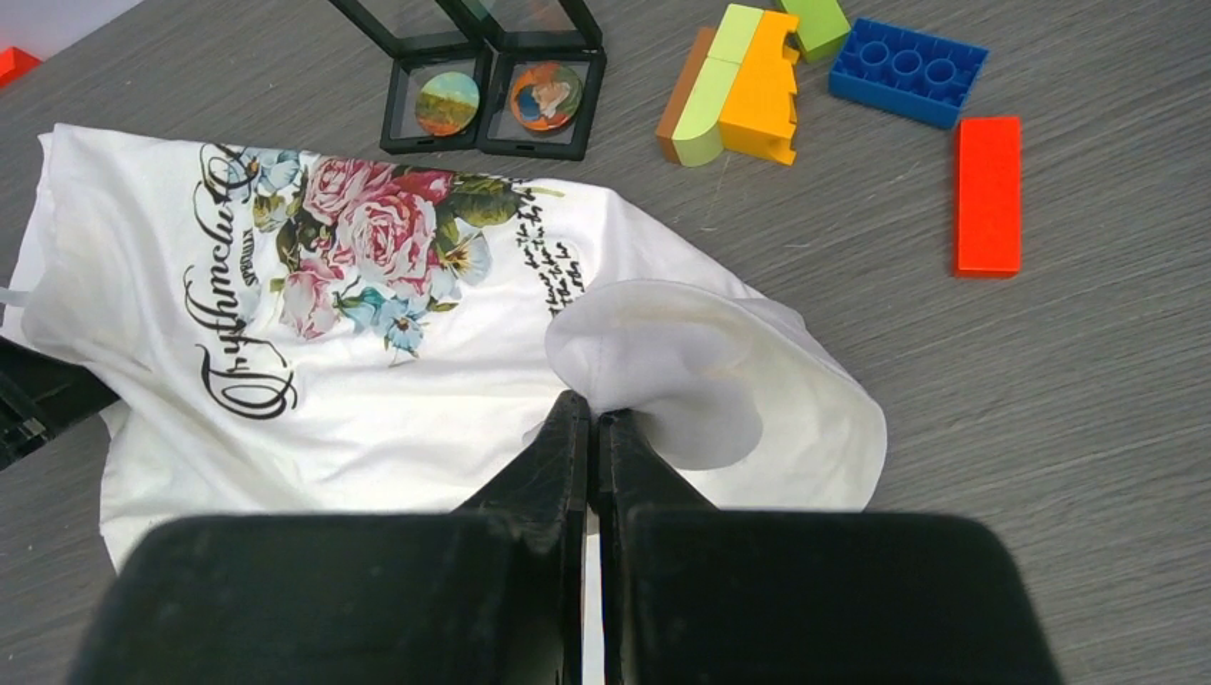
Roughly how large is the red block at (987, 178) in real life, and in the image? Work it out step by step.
Real size ≈ 7.5 cm
Opposite edges: (987, 119), (987, 276)
Size in the image = 276 - 119 = 157 px
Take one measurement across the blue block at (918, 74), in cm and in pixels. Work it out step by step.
Real size ≈ 6.3 cm
Opposite edges: (840, 51), (969, 90)
Size in the image = √((969 - 840)² + (90 - 51)²) = 135 px
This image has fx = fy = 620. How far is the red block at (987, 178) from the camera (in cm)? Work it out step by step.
Depth = focal length · real size / size in the image = 620 · 7.5 / 157 = 29.6 cm
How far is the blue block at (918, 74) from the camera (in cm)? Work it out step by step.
Depth = focal length · real size / size in the image = 620 · 6.3 / 135 = 28.9 cm
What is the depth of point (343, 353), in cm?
38.8
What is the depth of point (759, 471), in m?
0.302
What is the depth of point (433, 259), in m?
0.361
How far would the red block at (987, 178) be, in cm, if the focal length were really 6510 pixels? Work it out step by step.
Depth = focal length · real size / size in the image = 6510 · 7.5 / 157 = 311.0 cm
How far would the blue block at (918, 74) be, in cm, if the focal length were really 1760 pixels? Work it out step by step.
Depth = focal length · real size / size in the image = 1760 · 6.3 / 135 = 82.1 cm
